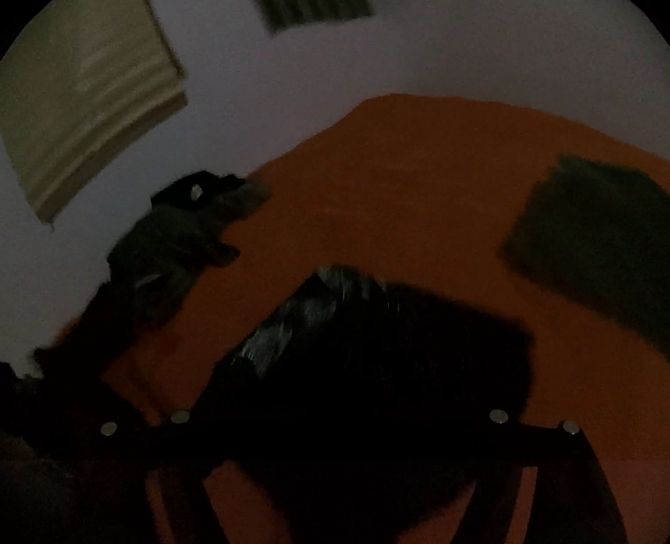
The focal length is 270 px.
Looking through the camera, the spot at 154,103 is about 22.2 inches away.
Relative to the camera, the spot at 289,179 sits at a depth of 26.3 inches.
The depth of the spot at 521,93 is 26.0 inches.
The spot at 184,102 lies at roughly 24.5 inches from the camera.
